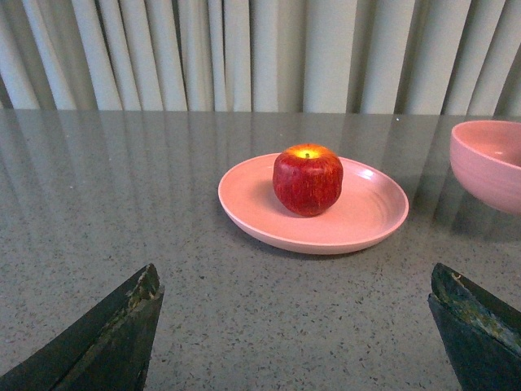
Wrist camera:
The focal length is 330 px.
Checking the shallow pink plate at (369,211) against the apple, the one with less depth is the apple.
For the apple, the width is 67 millimeters.
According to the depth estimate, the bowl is 363 millimeters from the camera.
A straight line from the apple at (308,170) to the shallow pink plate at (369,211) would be 95 millimeters long.
